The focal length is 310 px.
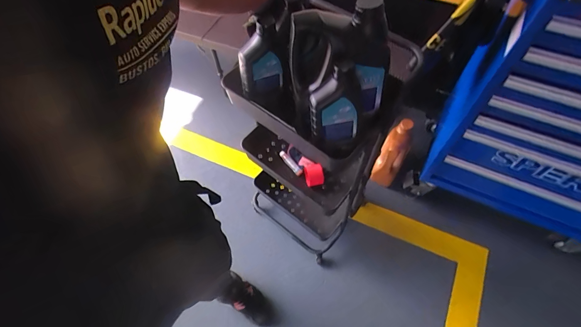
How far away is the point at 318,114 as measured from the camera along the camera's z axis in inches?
24.90

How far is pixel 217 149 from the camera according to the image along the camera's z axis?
5.266 feet

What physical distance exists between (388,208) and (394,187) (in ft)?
0.352

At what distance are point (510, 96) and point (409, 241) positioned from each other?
71.2 cm

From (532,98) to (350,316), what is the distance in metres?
0.948

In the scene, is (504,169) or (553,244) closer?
(504,169)

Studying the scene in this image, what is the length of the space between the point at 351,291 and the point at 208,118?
1.070m

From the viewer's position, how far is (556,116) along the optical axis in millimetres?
772

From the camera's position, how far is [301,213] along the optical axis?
128.9cm

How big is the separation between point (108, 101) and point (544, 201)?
1.267 metres

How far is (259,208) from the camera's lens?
1365mm

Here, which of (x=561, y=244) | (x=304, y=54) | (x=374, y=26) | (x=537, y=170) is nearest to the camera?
(x=374, y=26)

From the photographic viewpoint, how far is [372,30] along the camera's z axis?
2.003 feet

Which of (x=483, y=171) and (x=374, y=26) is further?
(x=483, y=171)

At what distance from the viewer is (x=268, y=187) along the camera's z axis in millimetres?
1366

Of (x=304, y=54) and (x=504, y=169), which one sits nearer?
(x=304, y=54)

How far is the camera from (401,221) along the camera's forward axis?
1.362 m

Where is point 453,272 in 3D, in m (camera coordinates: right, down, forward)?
(0.642, 0.428, 1.219)

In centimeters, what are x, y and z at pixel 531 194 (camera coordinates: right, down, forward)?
(80.3, 10.3, 103.2)

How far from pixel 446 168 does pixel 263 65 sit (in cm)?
82.9

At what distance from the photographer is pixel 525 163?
3.118 ft

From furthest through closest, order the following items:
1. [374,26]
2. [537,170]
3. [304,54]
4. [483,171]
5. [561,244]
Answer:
[561,244], [483,171], [537,170], [304,54], [374,26]

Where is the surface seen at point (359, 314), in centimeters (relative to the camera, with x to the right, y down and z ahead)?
(26.8, 58.9, 120.9)
